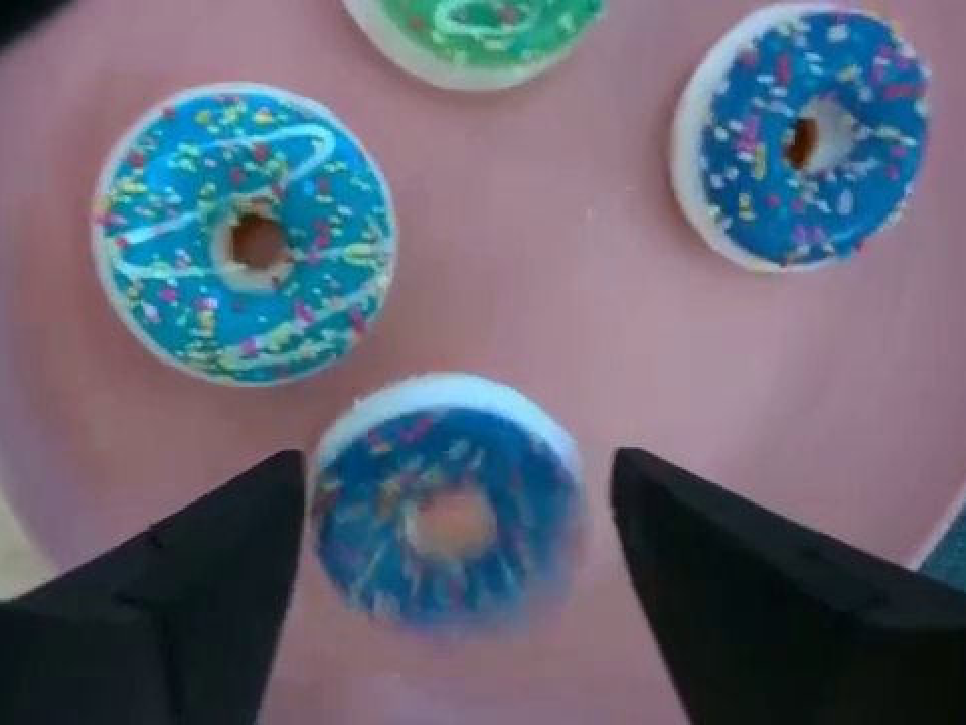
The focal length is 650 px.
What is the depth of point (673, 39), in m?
0.124
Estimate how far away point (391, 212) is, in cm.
11.0
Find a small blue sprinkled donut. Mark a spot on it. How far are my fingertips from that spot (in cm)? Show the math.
Where the fingertips would meet: at (466, 482), depth ≈ 11.0 cm
Small blue sprinkled donut: at (799, 123), depth ≈ 12.4 cm
Ahead = object depth − fingertip depth = 12.4 − 11.0 = 1.4 cm
Right of the fingertips ≈ 6.5 cm
Down from the fingertips ≈ -6.6 cm
Total distance = √(ahead² + right² + down²) = √(1.4² + 6.5² + (-6.6)²) = 9.4 cm
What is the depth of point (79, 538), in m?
0.104
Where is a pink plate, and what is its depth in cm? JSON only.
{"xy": [824, 385], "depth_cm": 14.5}
